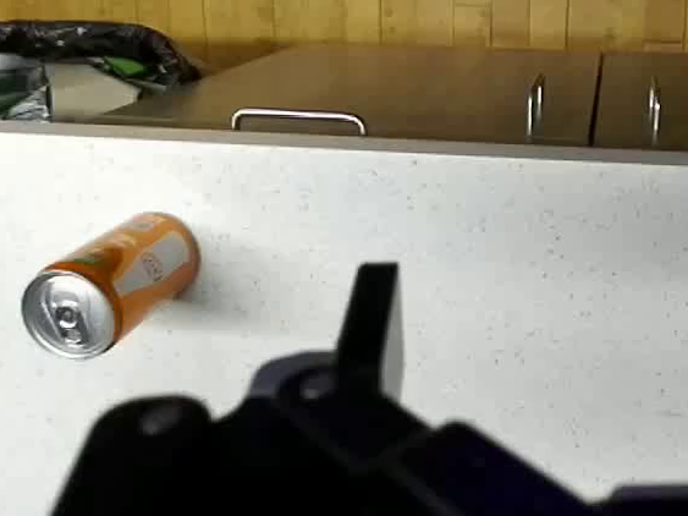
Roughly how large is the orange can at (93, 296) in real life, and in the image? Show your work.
Actual size ≈ 10.9 cm
Edges: (34, 336), (189, 233)
Size in the image = √((189 - 34)² + (336 - 233)²) = 186 px
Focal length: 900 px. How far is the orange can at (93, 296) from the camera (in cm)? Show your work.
Depth = focal length × actual size / size in the image = 900 × 10.9 / 186 = 52.7 cm
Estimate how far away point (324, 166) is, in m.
0.544
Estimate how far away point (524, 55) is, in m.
1.209
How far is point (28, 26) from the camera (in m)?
0.933
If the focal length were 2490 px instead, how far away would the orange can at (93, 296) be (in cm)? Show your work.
Depth = focal length × actual size / size in the image = 2490 × 10.9 / 186 = 145.9 cm
